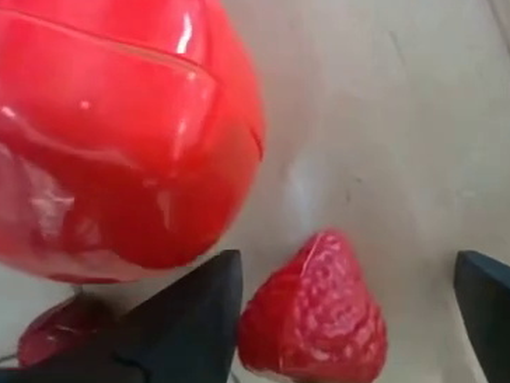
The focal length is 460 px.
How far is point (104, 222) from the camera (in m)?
0.061
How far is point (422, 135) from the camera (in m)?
0.110
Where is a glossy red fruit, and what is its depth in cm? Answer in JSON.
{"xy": [83, 138], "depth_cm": 5.6}
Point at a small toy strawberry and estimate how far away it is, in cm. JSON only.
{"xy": [311, 313], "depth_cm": 9.2}
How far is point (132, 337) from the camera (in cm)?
6.5
